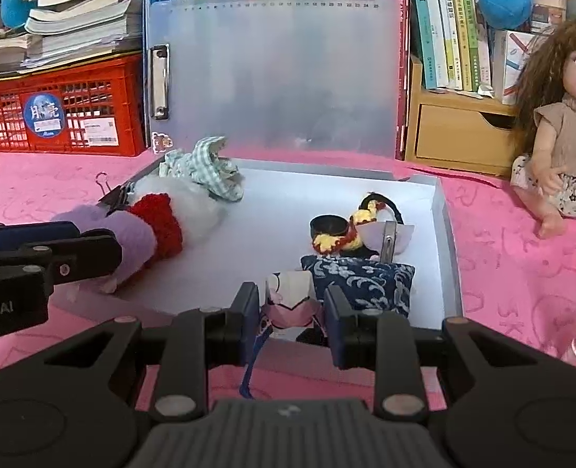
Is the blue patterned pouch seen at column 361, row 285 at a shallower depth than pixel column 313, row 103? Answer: yes
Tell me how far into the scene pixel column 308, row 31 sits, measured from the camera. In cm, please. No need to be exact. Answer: 42
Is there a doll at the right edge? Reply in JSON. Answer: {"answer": "yes"}
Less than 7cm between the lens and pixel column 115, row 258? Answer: no
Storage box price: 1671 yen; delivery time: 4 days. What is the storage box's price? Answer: The storage box costs 1671 yen.
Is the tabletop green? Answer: No, it's pink.
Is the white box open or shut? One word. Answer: Open
